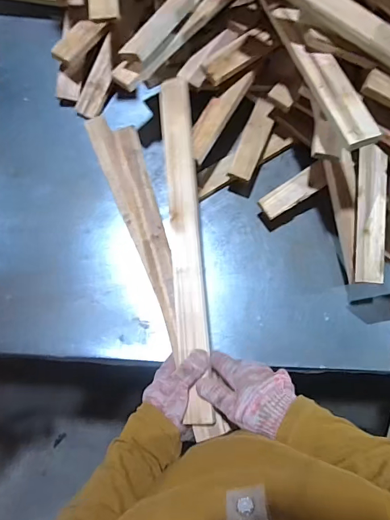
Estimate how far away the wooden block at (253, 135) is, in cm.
63.3
